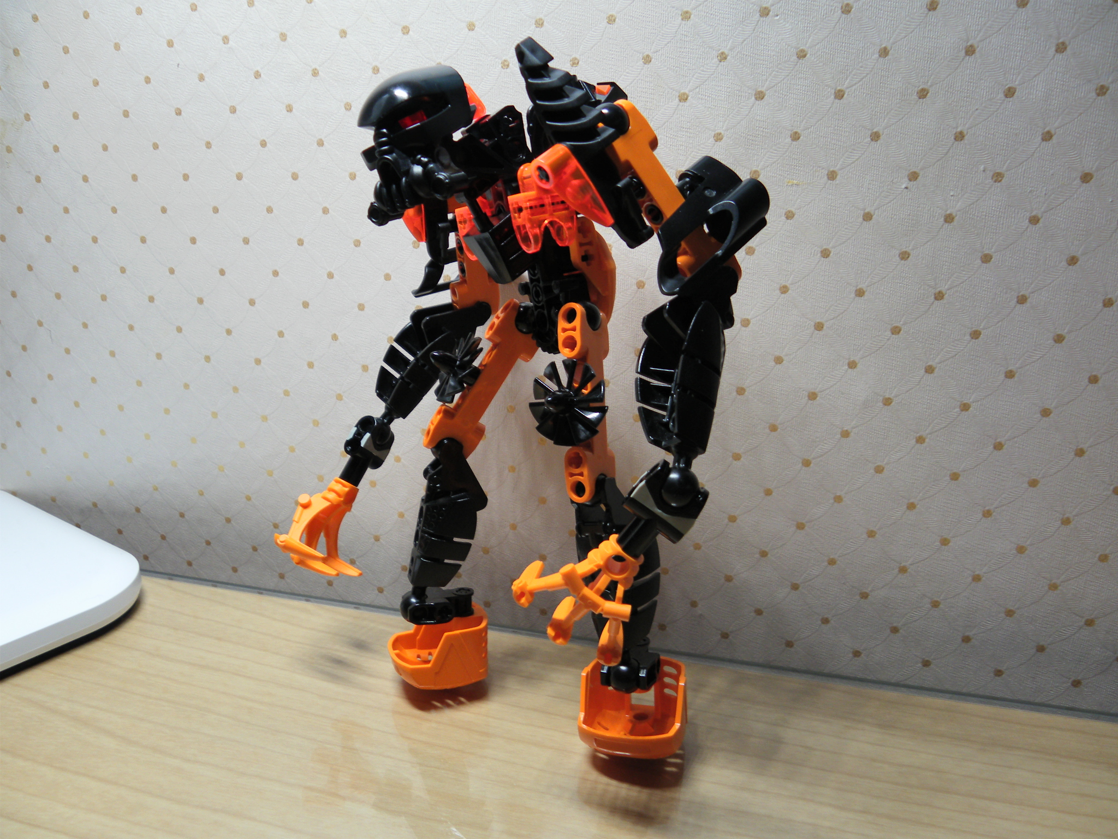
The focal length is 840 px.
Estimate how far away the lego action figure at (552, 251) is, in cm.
24.3
